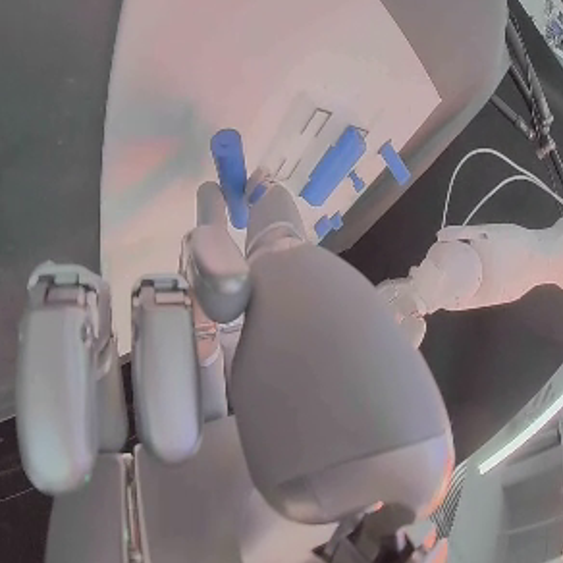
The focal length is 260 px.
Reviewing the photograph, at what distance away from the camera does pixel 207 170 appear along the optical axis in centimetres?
14.9

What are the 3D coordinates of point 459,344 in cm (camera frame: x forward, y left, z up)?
(84.6, -67.6, -20.0)

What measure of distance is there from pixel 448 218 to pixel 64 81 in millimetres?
818

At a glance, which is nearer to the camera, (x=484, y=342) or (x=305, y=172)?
(x=305, y=172)

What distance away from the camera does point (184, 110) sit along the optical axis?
0.347 ft

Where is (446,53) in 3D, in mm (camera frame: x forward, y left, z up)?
(199, -179, 189)

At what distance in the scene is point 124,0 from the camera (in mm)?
55

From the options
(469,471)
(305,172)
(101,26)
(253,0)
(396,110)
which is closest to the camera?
(101,26)

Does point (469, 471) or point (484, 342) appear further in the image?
point (469, 471)

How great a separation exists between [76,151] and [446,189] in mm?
804

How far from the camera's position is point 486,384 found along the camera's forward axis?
0.819 metres

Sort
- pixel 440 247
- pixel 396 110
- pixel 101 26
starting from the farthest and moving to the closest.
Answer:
pixel 440 247 → pixel 396 110 → pixel 101 26

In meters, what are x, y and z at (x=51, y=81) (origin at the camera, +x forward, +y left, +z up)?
(0.058, 0.083, 0.056)

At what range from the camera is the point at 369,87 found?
0.580 feet

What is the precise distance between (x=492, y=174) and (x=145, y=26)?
815mm

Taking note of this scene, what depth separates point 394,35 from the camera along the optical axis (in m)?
0.142

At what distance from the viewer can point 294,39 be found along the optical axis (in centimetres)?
10.8

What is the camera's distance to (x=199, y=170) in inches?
5.68

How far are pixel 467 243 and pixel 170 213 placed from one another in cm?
42.9

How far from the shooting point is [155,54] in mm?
76

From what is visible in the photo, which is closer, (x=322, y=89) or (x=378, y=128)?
(x=322, y=89)

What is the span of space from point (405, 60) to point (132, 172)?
220 mm
